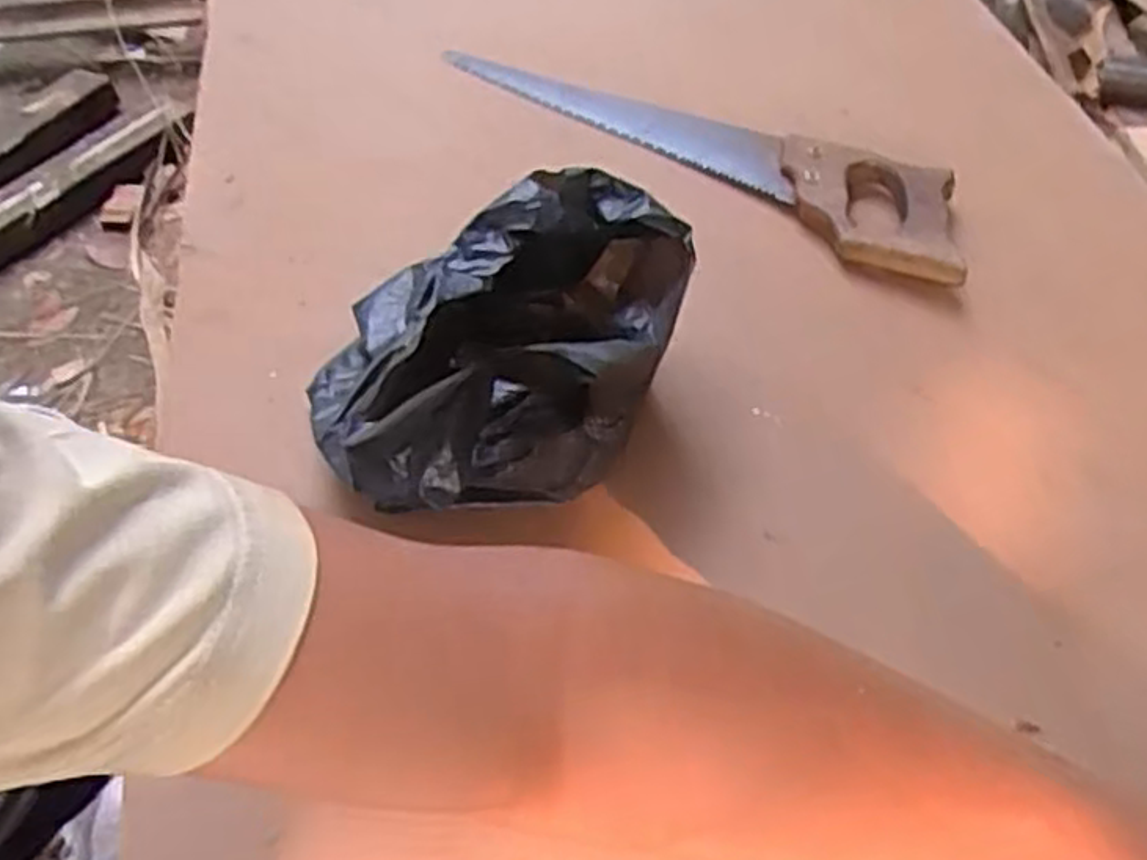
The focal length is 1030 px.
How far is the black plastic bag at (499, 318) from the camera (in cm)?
52.4
